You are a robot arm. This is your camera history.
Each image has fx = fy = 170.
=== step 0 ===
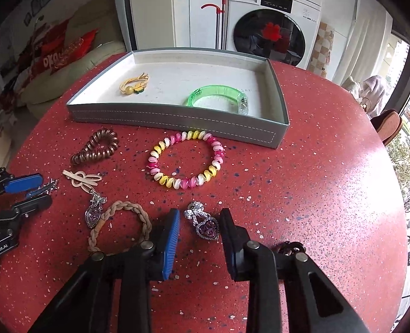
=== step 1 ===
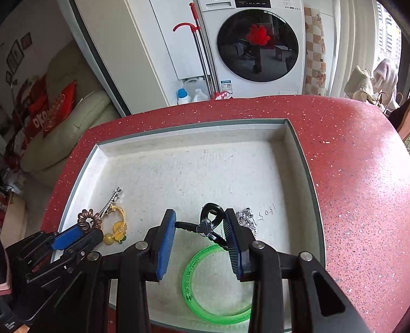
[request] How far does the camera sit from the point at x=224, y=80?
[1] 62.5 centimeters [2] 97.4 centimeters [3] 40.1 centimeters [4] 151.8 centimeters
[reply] [2] 97.4 centimeters
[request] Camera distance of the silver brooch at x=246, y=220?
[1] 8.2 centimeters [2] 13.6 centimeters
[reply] [2] 13.6 centimeters
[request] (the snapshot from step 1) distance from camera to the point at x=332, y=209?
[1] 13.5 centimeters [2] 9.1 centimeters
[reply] [1] 13.5 centimeters
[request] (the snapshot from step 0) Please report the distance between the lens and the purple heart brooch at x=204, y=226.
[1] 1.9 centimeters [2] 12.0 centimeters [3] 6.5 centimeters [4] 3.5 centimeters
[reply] [2] 12.0 centimeters
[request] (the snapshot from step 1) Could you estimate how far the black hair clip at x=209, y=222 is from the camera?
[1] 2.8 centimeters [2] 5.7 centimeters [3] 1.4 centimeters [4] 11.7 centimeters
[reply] [4] 11.7 centimeters
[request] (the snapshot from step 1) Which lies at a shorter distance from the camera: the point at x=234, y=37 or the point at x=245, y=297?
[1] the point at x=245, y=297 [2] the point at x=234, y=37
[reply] [1] the point at x=245, y=297
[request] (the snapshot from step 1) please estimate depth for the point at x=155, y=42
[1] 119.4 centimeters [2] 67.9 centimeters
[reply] [2] 67.9 centimeters
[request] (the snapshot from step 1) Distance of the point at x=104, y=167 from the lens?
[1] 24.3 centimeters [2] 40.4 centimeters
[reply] [1] 24.3 centimeters
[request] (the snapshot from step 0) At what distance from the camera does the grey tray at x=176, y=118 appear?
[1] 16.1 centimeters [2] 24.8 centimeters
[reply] [1] 16.1 centimeters
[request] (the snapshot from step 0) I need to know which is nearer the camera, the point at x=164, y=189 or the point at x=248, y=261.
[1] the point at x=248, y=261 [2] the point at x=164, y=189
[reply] [1] the point at x=248, y=261
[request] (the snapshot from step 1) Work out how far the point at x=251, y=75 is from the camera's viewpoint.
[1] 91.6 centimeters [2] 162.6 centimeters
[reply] [1] 91.6 centimeters
